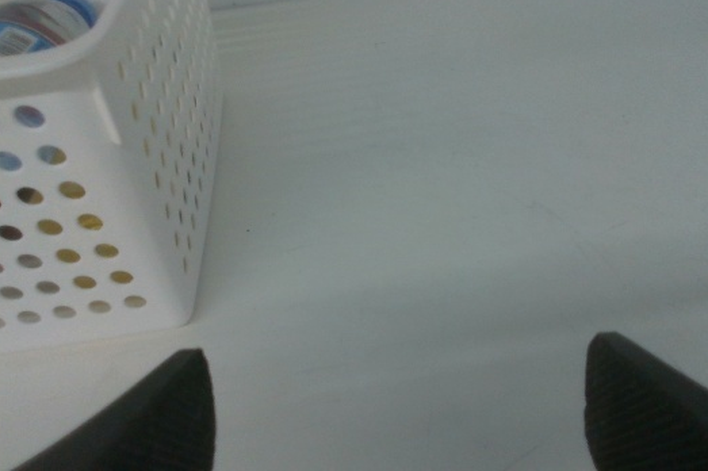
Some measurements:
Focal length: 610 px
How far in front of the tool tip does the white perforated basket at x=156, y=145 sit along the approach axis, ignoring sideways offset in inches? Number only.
6.0
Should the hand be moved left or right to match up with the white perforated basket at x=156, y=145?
left
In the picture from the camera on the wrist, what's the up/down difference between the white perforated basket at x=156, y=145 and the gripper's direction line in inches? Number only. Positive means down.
-0.3
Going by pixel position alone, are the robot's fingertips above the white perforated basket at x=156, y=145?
no
